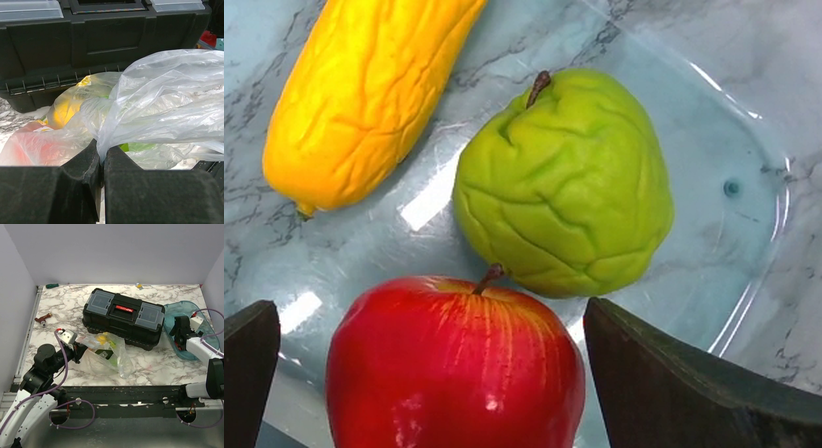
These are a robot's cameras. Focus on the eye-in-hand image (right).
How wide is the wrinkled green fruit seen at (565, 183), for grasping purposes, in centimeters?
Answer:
6.4 centimeters
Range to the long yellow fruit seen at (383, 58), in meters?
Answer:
0.157 meters
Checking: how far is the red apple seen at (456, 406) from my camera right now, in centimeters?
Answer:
12.0 centimeters
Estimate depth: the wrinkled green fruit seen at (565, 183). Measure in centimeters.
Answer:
13.7 centimeters
